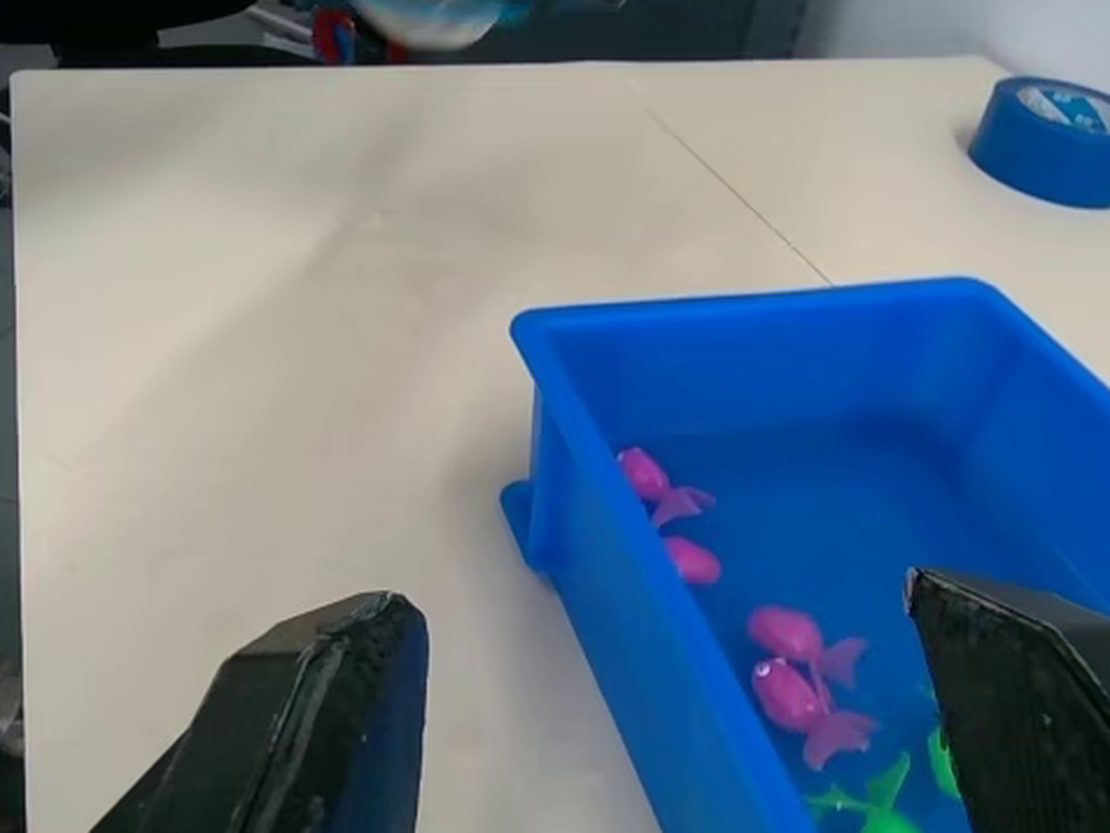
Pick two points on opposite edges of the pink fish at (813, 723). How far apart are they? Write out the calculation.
Physical size ≈ 3.5 cm
Edge pixels: (752, 682), (852, 750)
Size in pixels = √((852 - 752)² + (750 - 682)²) = 121 px
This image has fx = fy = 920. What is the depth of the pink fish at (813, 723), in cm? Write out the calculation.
Distance from the camera = focal length · physical size / size in pixels = 920 · 3.5 / 121 = 26.6 cm
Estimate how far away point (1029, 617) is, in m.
0.076
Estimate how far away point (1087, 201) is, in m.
0.651
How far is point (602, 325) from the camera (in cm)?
29.0
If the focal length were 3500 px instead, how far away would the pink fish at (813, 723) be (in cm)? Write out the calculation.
Distance from the camera = focal length · physical size / size in pixels = 3500 · 3.5 / 121 = 101.2 cm
